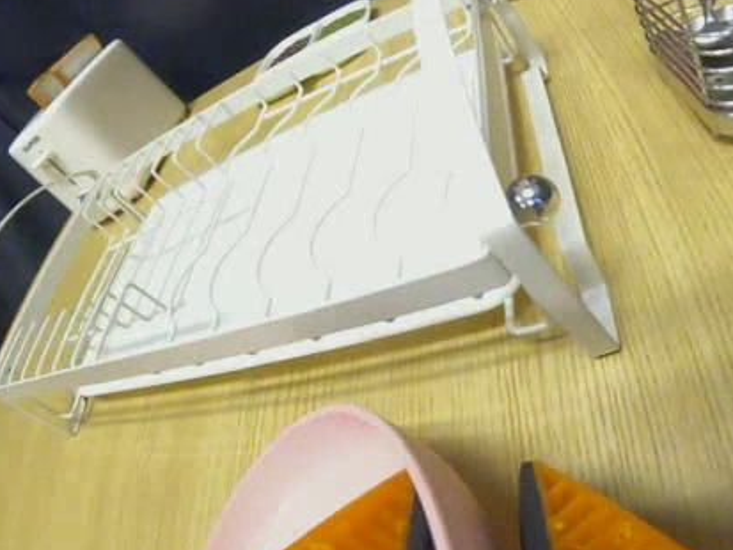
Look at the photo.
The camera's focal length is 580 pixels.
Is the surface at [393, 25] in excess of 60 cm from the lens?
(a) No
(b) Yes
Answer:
(a) No
